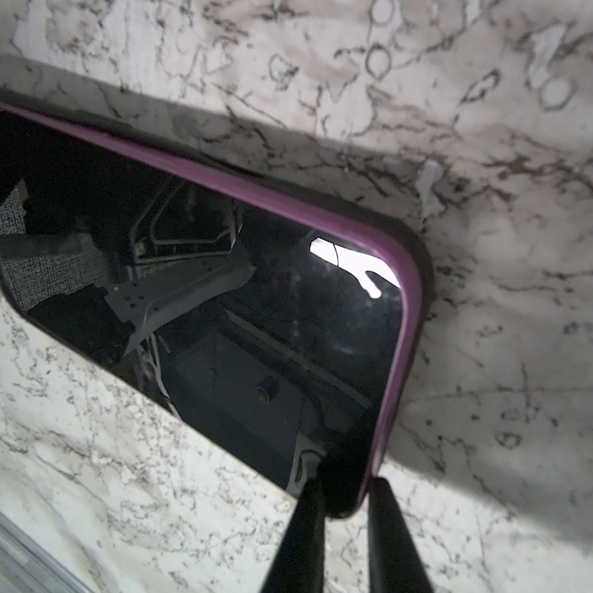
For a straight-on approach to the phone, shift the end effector 0.02 m to the left and 0.04 m up.
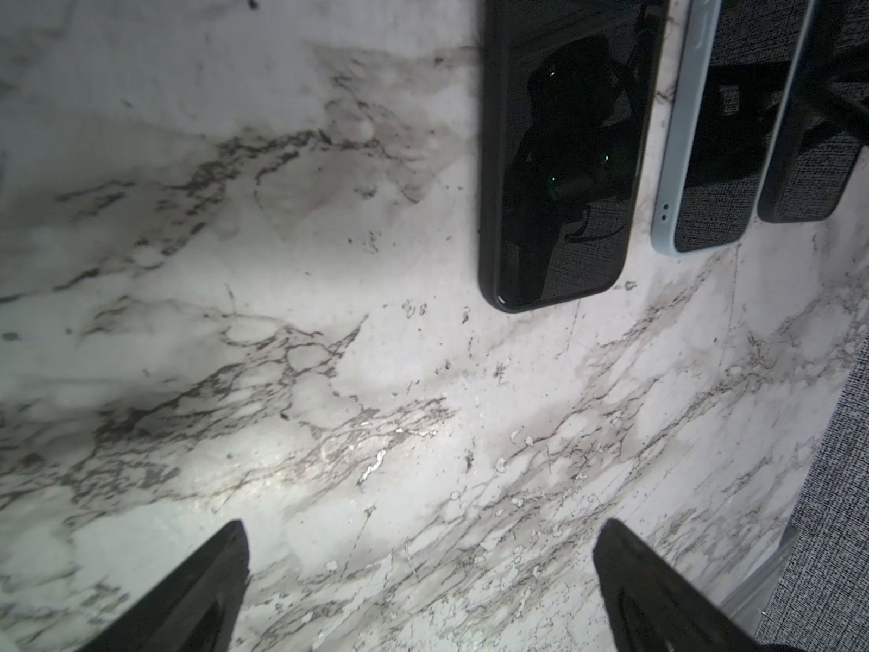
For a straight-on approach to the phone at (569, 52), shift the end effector 0.05 m to the right and 0.11 m up.
